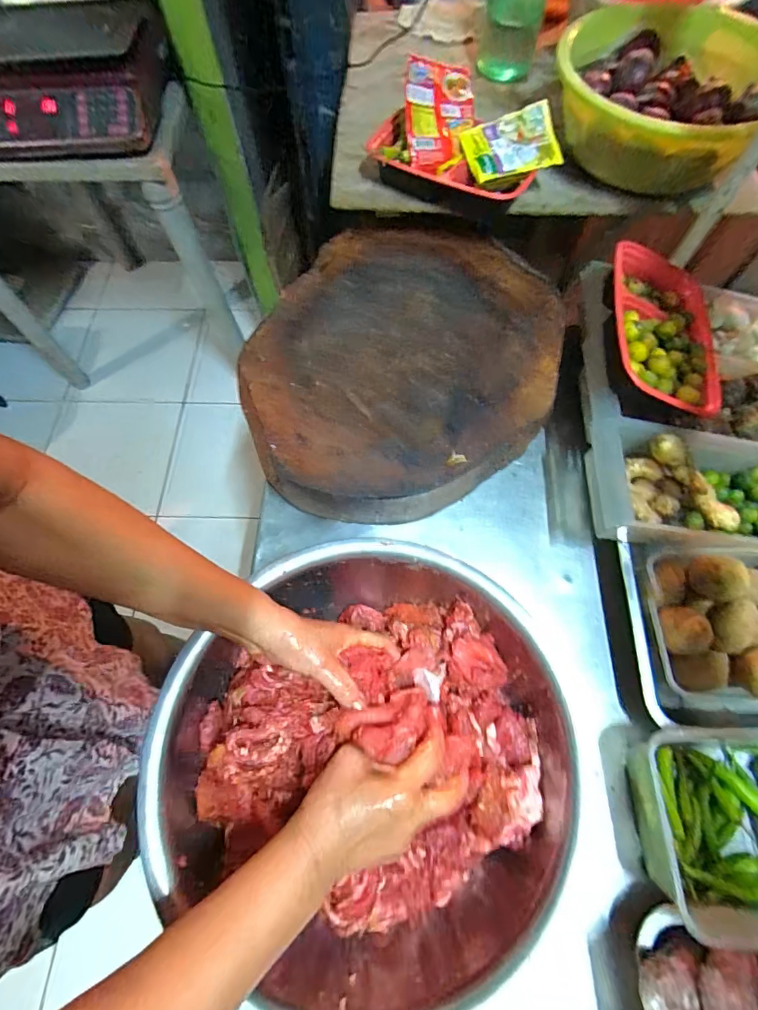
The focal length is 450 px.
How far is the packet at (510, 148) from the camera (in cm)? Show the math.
Edge pixels: (465, 161), (554, 130)
True span ≈ 12.2 cm
Span in the image = √((554 - 465)² + (161 - 130)²) = 94 px
Depth = focal length · true span / span in the image = 450 · 12.2 / 94 = 58.4 cm
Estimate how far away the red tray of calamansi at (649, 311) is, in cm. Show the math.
Edge pixels: (647, 249), (677, 410)
True span ≈ 19.8 cm
Span in the image = √((677 - 647)² + (410 - 249)²) = 164 px
Depth = focal length · true span / span in the image = 450 · 19.8 / 164 = 54.3 cm
